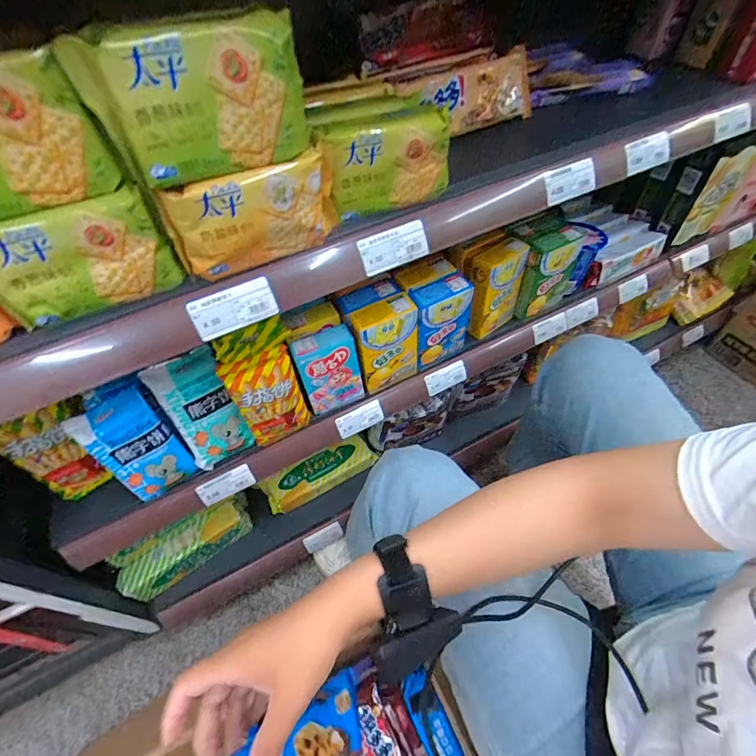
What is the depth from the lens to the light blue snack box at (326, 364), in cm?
60.6
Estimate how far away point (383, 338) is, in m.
0.594
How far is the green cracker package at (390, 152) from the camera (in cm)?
40.8
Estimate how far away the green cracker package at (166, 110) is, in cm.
29.4
